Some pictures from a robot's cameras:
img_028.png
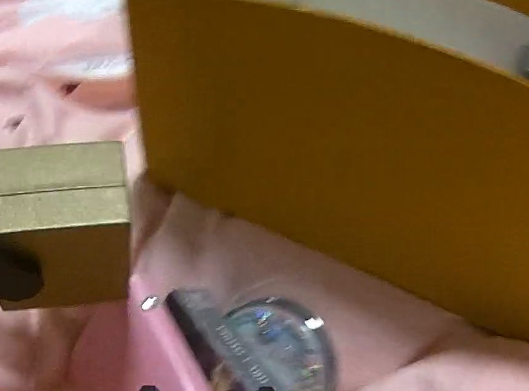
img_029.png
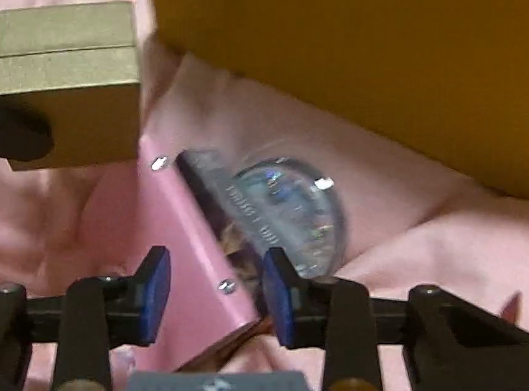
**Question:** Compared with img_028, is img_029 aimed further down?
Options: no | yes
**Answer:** yes

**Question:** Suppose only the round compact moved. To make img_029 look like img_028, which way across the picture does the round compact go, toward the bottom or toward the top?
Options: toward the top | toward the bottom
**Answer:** toward the bottom

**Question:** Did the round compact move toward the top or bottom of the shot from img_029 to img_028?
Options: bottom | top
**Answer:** bottom

